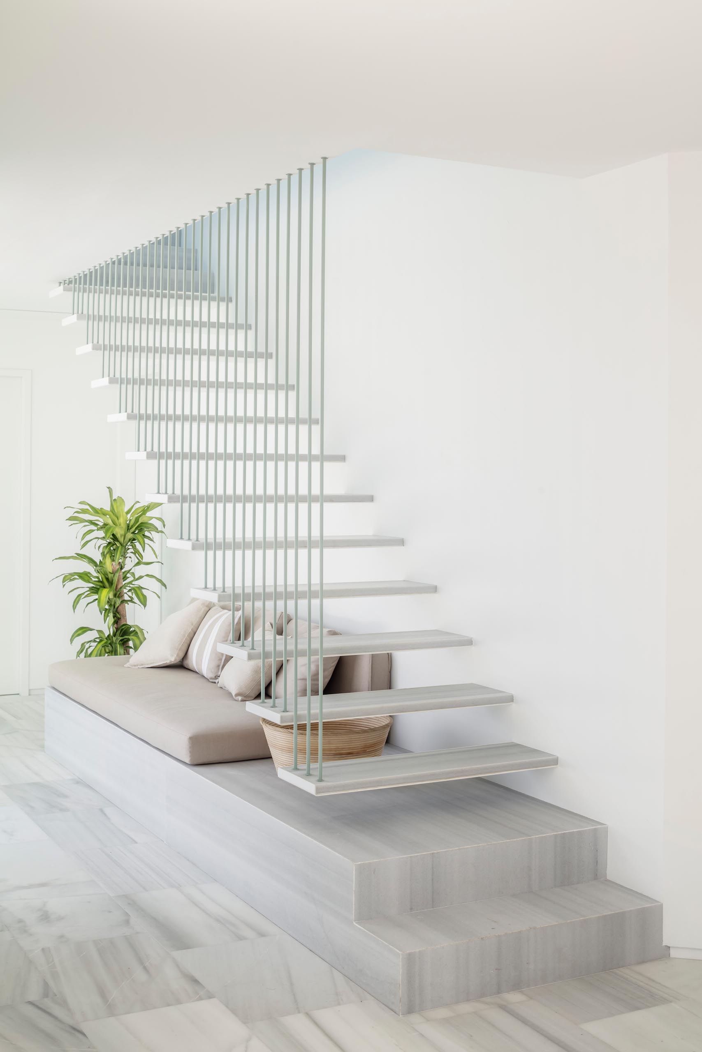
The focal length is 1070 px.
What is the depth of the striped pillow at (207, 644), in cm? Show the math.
Edges: (240, 610), (205, 677)
Physical size ≈ 35.2 cm
Apparent size = √((240 - 205)² + (677 - 610)²) = 76 px
Distance = focal length · physical size / apparent size = 1070 · 35.2 / 76 = 495.6 cm
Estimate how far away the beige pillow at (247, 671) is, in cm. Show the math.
Edges: (271, 624), (218, 685)
Physical size ≈ 33.6 cm
Apparent size = √((271 - 218)² + (685 - 624)²) = 81 px
Distance = focal length · physical size / apparent size = 1070 · 33.6 / 81 = 443.9 cm
